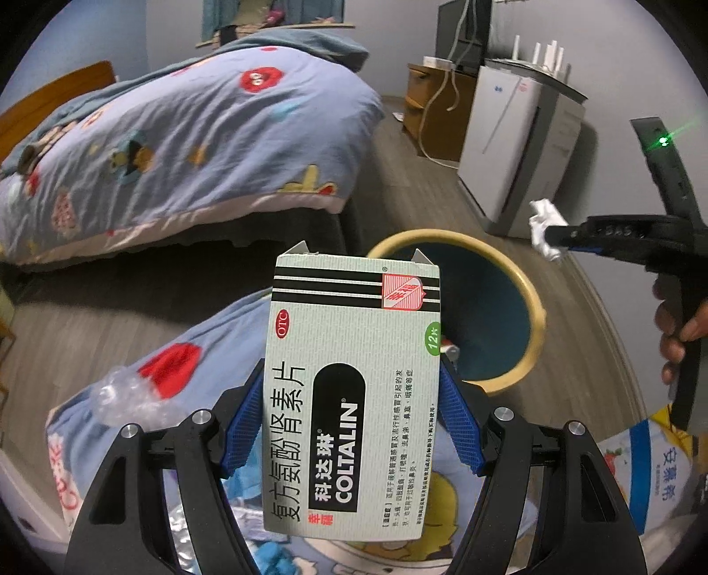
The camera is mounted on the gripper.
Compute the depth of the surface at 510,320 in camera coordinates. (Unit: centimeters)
36.8 cm
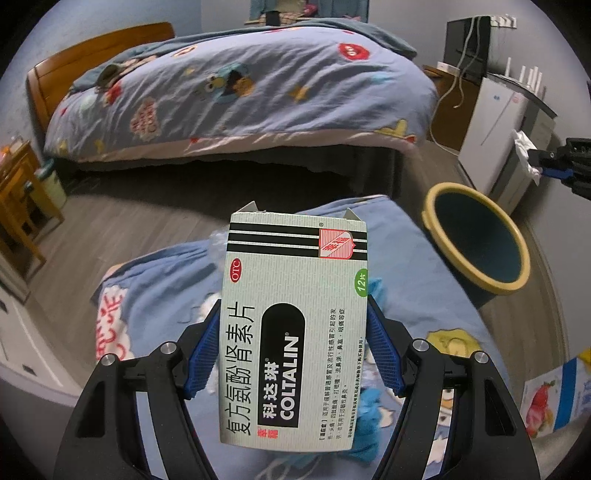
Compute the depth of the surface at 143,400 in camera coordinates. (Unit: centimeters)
16.7 cm
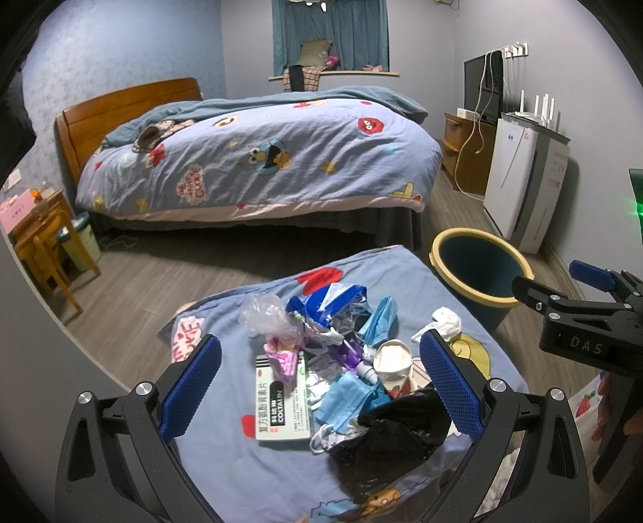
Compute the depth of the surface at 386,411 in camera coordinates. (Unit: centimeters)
21.4 cm
